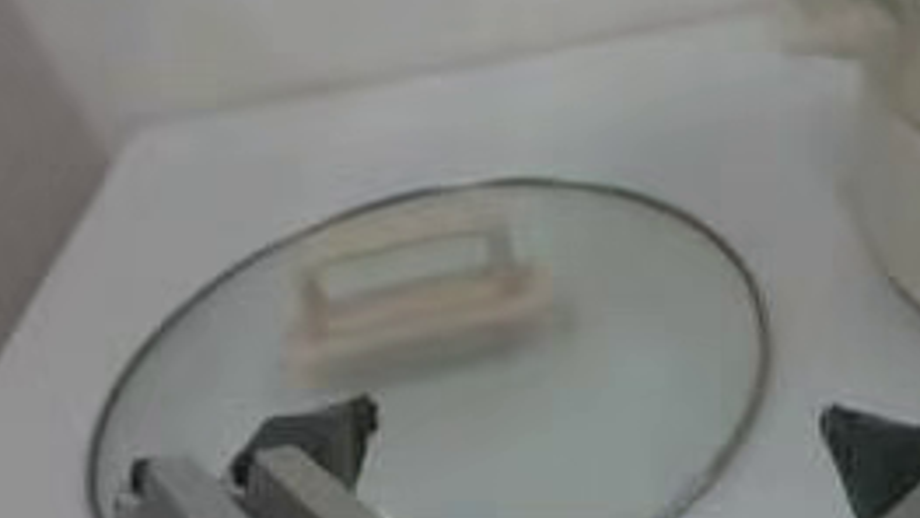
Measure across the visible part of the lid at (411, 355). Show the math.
Physical size: about 28.1 cm
Edges: (133, 359), (766, 351)
Size in the image = sqrt((766 - 133)^2 + (359 - 351)^2) = 633 px
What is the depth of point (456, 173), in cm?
62.7
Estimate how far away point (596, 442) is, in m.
0.424
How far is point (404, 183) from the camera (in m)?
0.626
